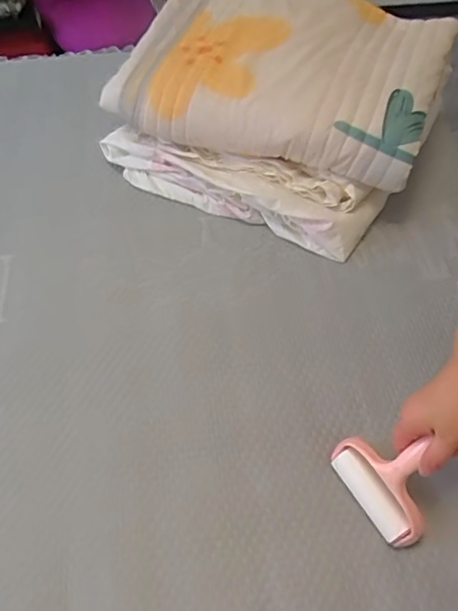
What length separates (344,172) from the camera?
0.721 m

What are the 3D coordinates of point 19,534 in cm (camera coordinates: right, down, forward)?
(-22.1, 24.1, 56.0)

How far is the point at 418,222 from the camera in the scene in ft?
2.616

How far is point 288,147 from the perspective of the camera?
27.95 inches

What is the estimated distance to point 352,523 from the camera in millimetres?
566

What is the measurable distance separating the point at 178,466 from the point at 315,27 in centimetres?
67.5

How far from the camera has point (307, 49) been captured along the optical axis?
2.480 ft

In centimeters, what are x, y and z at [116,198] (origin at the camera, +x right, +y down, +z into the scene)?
(-17.8, -17.3, 82.1)

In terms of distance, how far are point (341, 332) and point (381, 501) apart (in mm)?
220

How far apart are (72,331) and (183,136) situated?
1.089 feet

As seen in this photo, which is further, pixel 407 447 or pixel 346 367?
pixel 346 367

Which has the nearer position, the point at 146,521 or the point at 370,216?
the point at 146,521

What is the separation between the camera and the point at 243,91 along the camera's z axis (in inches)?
28.33

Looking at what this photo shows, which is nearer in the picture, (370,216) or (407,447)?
(407,447)

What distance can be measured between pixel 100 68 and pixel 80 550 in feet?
2.983

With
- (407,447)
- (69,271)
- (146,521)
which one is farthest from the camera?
(69,271)

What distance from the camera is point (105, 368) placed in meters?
0.664

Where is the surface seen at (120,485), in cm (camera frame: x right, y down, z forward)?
(-12.1, 20.2, 58.9)

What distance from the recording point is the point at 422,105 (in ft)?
2.313

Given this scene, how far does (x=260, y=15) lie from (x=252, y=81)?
0.524 feet

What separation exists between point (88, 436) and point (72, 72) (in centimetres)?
77.2

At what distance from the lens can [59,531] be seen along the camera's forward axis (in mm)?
562

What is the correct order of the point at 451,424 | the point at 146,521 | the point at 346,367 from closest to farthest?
1. the point at 451,424
2. the point at 146,521
3. the point at 346,367
